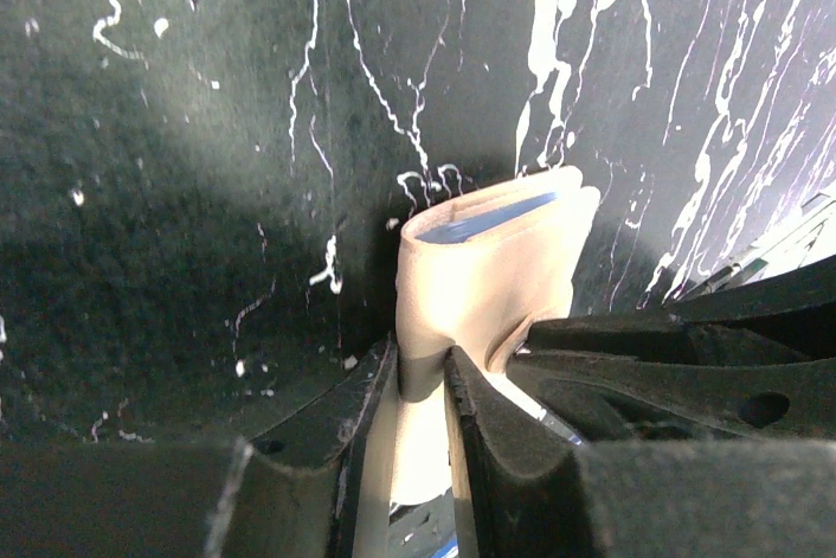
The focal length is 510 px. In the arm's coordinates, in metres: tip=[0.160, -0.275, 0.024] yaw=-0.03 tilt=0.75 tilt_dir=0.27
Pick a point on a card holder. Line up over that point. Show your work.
Card holder: at (490, 279)
Going straight down, the gripper lands at: (418, 350)
Offset right in the image ≈ 0.017 m
Offset up in the image ≈ 0.024 m
Image right, in the arm's axes = (cos(yaw), sin(yaw)) = (cos(-0.03), sin(-0.03)) = (1.000, -0.030)
Image up, in the arm's axes = (-sin(yaw), cos(yaw)) = (0.030, 1.000)
Move = offset right × image right + offset up × image up = 0.017 × (1.000, -0.030) + 0.024 × (0.030, 1.000) = (0.018, 0.023) m
Goal = tip + move = (0.160, -0.275) + (0.018, 0.023) = (0.178, -0.252) m
Length of the move = √(0.018² + 0.023²) = 0.029 m
Already lined up (within 0.02 m)? 0.029 ≥ 0.02, so no
